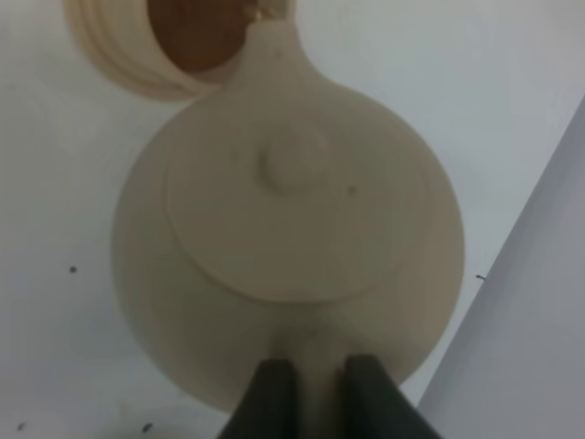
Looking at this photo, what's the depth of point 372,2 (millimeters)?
288
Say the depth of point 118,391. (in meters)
0.283
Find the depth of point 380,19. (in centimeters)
29.4
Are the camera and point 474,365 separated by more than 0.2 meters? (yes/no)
Yes
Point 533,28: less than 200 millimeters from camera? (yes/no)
No
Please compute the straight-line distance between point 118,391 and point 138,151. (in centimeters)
11.3
